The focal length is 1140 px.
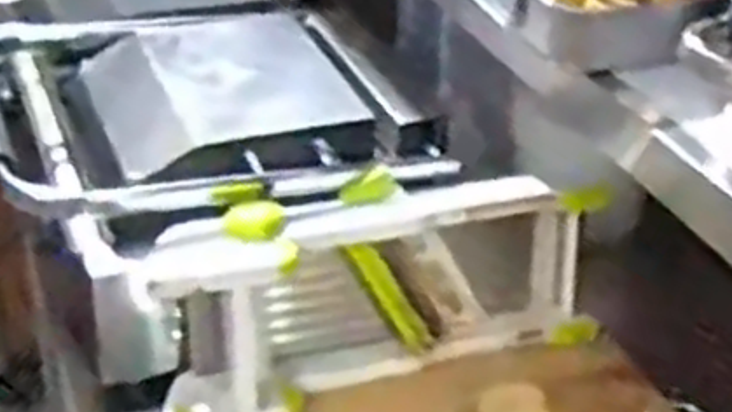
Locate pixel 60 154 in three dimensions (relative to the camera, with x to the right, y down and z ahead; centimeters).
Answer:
(-27.8, -4.7, 105.1)

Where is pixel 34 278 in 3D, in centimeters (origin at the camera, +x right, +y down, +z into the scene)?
(-54.8, 12.0, 191.1)

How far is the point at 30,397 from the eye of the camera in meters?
1.989

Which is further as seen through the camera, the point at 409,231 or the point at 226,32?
the point at 226,32

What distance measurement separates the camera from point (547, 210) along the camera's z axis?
90.7 cm

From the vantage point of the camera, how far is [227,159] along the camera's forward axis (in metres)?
0.866

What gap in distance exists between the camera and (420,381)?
0.910 meters

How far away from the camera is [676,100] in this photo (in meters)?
0.724

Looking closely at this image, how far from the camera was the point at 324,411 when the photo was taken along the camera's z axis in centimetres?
88.1

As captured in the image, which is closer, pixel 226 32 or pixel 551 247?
pixel 551 247

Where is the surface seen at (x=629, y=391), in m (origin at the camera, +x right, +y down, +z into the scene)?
(0.213, 0.150, 0.913)

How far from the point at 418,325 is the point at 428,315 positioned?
38mm

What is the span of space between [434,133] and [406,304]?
144 millimetres

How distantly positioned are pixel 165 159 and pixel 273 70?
0.153 metres

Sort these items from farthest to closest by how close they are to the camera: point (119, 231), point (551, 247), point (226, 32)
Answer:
point (226, 32) → point (551, 247) → point (119, 231)

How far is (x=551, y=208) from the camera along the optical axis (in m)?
0.900

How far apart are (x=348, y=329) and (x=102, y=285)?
7.97 inches

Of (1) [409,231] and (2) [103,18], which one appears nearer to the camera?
(1) [409,231]

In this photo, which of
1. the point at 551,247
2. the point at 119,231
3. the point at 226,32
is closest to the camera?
the point at 119,231

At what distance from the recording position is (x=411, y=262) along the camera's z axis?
2.960 feet

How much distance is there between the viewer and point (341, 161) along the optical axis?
900 millimetres

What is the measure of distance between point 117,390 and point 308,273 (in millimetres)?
176

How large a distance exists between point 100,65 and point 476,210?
35.4 centimetres
